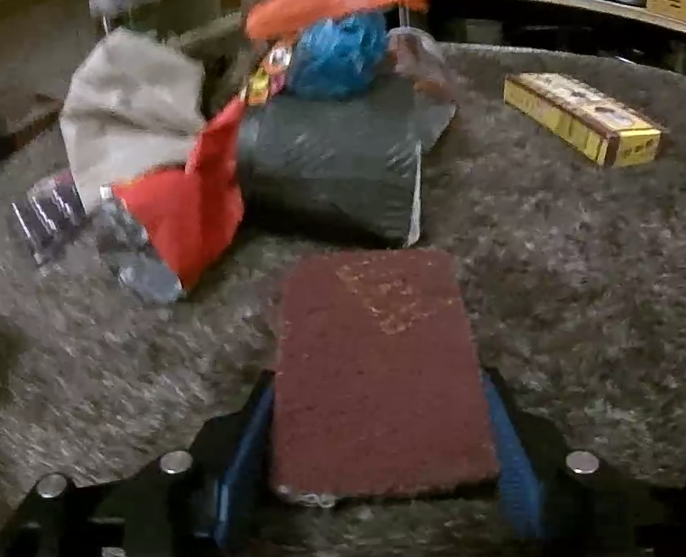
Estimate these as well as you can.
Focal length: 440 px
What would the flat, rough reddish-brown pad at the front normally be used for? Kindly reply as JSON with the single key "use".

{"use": "scrubbing or scouring surfaces"}

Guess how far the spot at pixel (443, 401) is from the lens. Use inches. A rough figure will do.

roughly 4 in

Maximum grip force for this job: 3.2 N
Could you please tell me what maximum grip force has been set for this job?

The maximum grip force is set to 3.2 N.

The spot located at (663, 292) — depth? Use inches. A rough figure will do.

roughly 6 in

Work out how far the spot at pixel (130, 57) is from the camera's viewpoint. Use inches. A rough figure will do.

roughly 8 in

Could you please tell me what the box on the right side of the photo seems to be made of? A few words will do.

Thin printed cardboard

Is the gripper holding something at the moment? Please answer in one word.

Yes

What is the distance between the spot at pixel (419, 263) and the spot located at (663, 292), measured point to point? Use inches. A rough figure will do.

roughly 4 in

